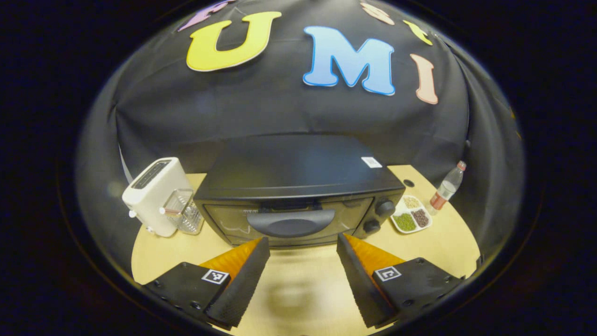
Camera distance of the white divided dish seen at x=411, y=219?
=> ~30.7 cm
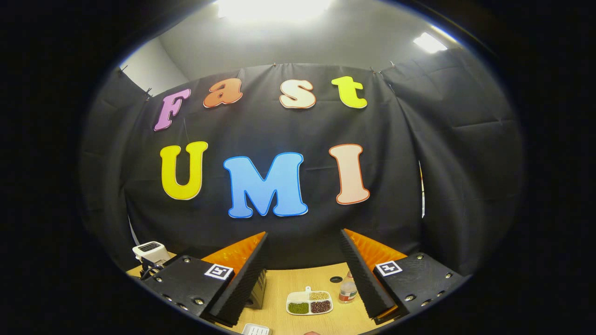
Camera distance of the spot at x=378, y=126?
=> ~67.0 cm
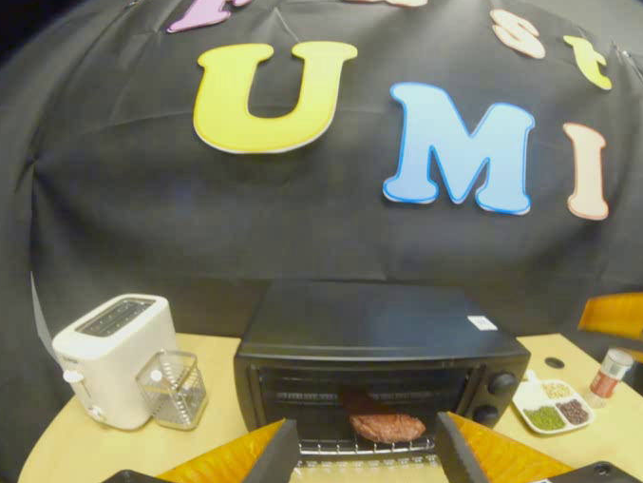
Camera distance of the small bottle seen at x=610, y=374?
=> ~30.1 cm
